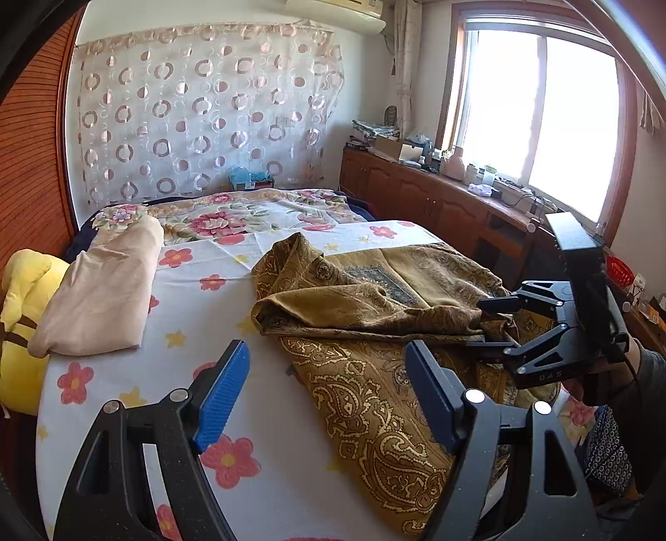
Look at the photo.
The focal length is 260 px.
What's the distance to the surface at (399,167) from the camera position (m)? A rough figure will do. About 1.54 m from the camera.
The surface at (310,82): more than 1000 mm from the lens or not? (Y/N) Y
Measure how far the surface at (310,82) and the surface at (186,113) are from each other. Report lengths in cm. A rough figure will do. It comes to 94 cm.
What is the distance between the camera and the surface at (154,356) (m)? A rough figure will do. It's roughly 0.19 m from the lens.
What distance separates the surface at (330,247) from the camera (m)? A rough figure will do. That's 0.39 m.
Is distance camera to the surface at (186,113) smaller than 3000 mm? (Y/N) Y
